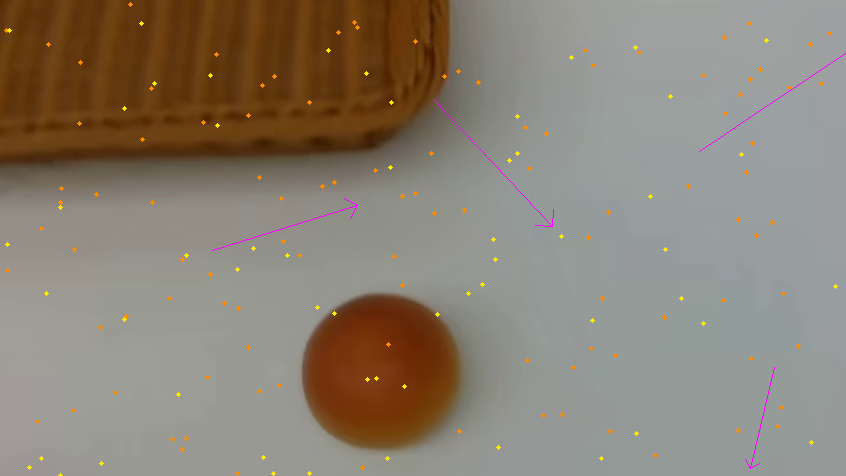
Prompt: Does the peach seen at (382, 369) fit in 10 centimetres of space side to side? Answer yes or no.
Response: Yes

